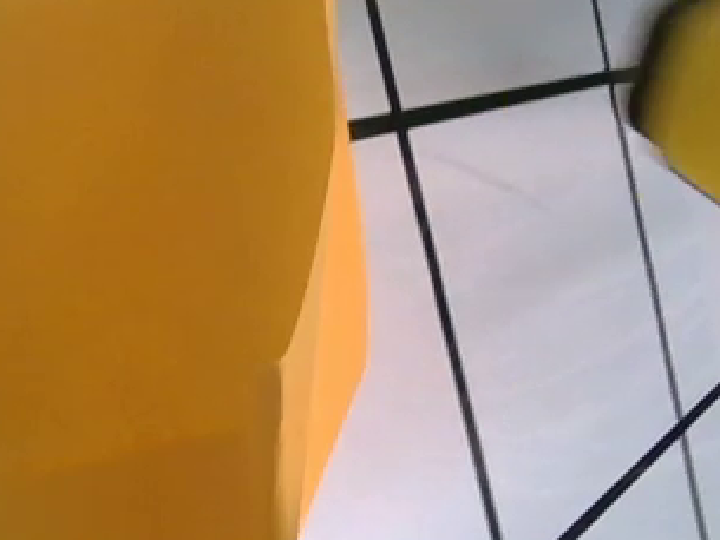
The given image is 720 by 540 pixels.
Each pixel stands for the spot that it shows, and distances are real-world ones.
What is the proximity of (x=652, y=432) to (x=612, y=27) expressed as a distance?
0.111 meters

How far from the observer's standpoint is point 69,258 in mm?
121

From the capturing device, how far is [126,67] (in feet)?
0.434

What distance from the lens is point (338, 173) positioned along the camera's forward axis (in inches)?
6.49

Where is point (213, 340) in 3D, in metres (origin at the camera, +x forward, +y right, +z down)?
(0.137, -0.022, 0.011)

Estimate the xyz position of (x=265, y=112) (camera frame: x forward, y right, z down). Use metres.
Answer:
(0.153, -0.016, -0.026)

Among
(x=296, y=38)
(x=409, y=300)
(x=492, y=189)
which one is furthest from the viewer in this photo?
(x=492, y=189)

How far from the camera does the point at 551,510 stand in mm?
212

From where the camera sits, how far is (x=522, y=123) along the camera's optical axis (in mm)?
223

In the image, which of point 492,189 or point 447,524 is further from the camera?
point 492,189

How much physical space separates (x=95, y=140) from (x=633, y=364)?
6.80 inches

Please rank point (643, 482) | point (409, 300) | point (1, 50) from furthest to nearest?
point (643, 482) → point (409, 300) → point (1, 50)

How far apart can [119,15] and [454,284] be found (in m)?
0.090

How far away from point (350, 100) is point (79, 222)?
2.65 inches

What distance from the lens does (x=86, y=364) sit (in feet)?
0.397

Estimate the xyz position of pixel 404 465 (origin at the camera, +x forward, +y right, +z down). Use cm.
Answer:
(17.4, 0.8, 3.6)

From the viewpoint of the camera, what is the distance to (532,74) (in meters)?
0.229

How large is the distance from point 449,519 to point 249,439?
5.9cm

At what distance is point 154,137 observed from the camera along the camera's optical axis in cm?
13.4

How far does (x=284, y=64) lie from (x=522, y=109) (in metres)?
0.083

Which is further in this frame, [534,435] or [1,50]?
[534,435]

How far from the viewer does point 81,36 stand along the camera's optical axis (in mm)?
127

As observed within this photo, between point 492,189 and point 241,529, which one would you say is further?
point 492,189
